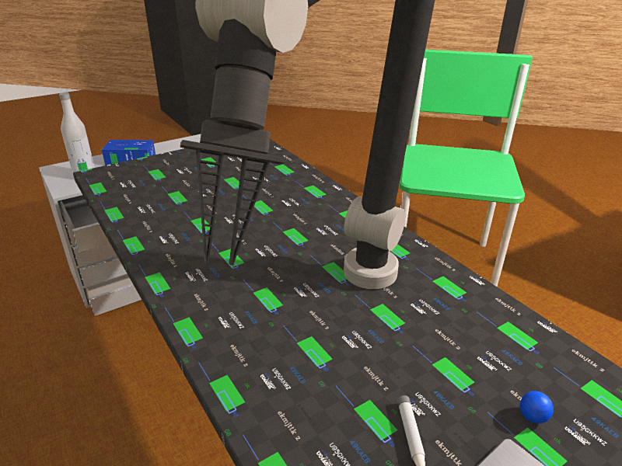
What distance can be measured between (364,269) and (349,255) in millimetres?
52

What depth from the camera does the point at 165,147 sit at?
203.4cm

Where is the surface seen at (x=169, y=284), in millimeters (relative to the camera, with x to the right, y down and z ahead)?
(-272, 99, 954)

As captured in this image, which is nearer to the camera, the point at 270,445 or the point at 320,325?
the point at 270,445

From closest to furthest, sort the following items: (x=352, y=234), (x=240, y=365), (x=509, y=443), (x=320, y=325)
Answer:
(x=509, y=443)
(x=240, y=365)
(x=320, y=325)
(x=352, y=234)

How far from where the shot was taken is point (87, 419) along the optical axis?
1491 mm

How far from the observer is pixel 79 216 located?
68.58 inches

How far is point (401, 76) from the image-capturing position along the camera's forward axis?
0.80m

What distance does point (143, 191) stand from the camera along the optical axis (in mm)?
1275

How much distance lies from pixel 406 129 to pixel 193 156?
0.81 metres

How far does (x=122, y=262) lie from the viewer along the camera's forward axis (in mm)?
1040

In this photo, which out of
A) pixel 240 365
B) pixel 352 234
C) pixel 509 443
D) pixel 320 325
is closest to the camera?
pixel 509 443

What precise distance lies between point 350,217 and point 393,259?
0.449 feet

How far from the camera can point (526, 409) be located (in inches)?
27.01

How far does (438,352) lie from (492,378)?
3.52 inches

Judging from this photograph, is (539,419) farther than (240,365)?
No

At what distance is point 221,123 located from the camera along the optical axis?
513 mm

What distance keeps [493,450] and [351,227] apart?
425 millimetres

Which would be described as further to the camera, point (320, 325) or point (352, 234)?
point (352, 234)

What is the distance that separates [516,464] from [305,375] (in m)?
0.31

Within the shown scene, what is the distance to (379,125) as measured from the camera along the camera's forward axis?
2.759 feet

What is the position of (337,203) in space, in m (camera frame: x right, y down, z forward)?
(0.064, -0.072, 1.231)

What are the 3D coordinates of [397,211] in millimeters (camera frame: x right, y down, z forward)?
(154, -38, 885)
